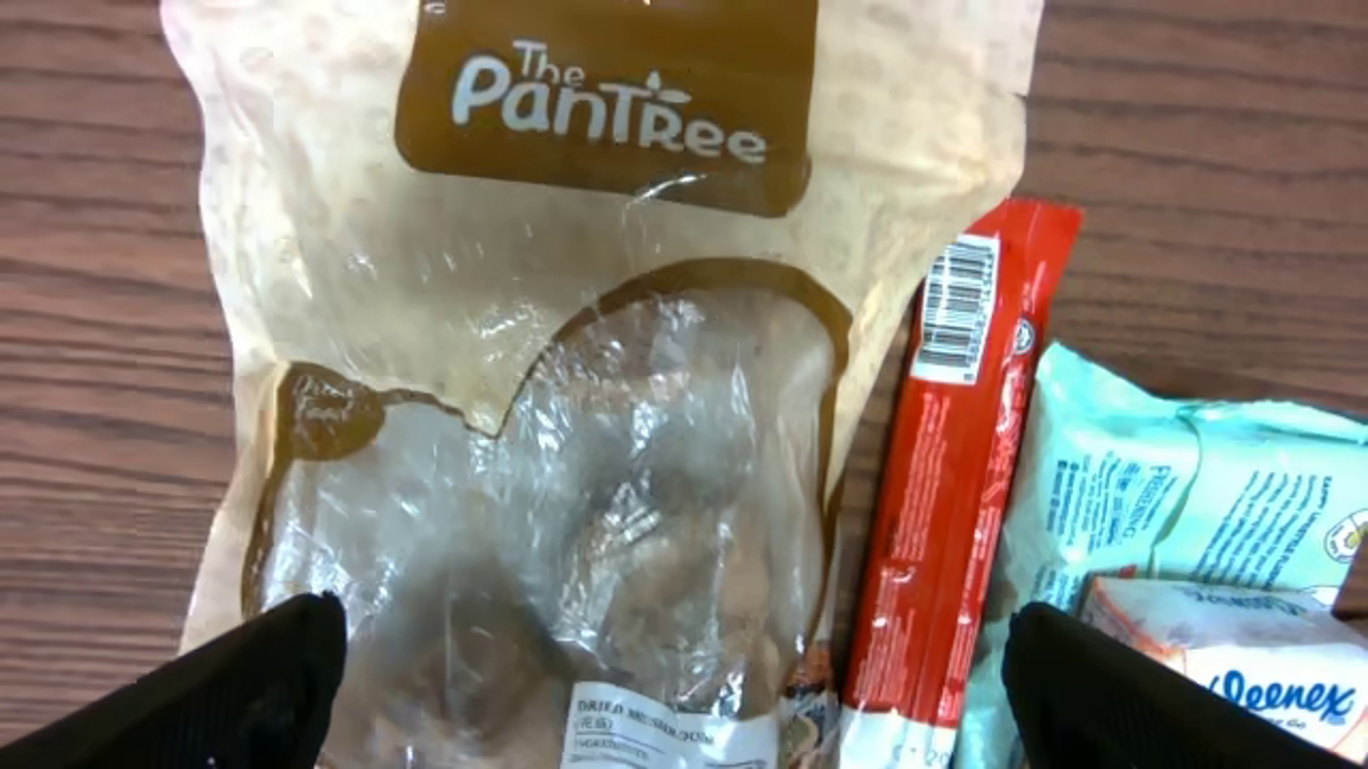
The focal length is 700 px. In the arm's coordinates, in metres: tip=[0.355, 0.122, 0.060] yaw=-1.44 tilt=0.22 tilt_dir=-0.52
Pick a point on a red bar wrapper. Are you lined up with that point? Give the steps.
Red bar wrapper: at (995, 274)
Going straight down, the gripper lands at: (647, 502)
Offset right in the image ≈ 0.076 m
Offset up in the image ≈ 0.043 m
Image right, in the arm's axes = (cos(yaw), sin(yaw)) = (cos(-1.44), sin(-1.44)) = (0.130, -0.991)
Image up, in the arm's axes = (-sin(yaw), cos(yaw)) = (0.991, 0.130)
Move = offset right × image right + offset up × image up = 0.076 × (0.130, -0.991) + 0.043 × (0.991, 0.130) = (0.052, -0.070) m
Goal = tip + move = (0.355, 0.122) + (0.052, -0.070) = (0.407, 0.052) m
Length of the move = √(0.052² + (-0.070)²) = 0.087 m
Lined up (within 0.02 m)? 0.087 ≥ 0.02, so no
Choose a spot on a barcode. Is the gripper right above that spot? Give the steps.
Barcode: at (956, 295)
Going straight down, the gripper lands at: (647, 502)
Offset right in the image ≈ 0.068 m
Offset up in the image ≈ 0.039 m
Image right, in the arm's axes = (cos(yaw), sin(yaw)) = (cos(-1.44), sin(-1.44)) = (0.130, -0.991)
Image up, in the arm's axes = (-sin(yaw), cos(yaw)) = (0.991, 0.130)
Move = offset right × image right + offset up × image up = 0.068 × (0.130, -0.991) + 0.039 × (0.991, 0.130) = (0.047, -0.062) m
Goal = tip + move = (0.355, 0.122) + (0.047, -0.062) = (0.402, 0.060) m
Length of the move = √(0.047² + (-0.062)²) = 0.078 m
Lined up (within 0.02 m)? 0.078 ≥ 0.02, so no
